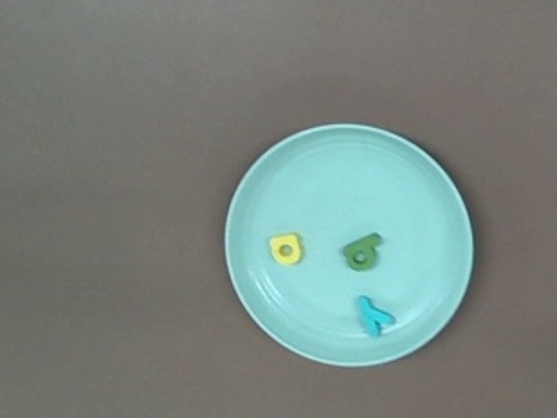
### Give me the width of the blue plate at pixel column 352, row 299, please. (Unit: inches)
7.8

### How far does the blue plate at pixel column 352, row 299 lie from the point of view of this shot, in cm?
58.4

